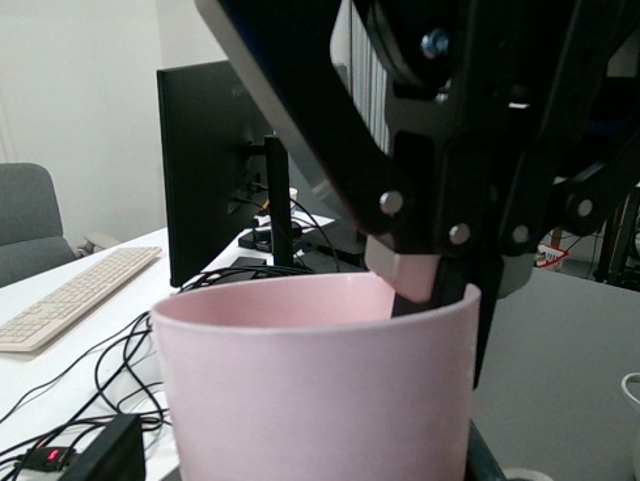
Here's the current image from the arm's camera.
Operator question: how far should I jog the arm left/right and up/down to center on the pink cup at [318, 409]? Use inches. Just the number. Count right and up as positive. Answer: [+0.4, +1.6]
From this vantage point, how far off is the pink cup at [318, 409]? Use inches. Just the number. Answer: 3.6
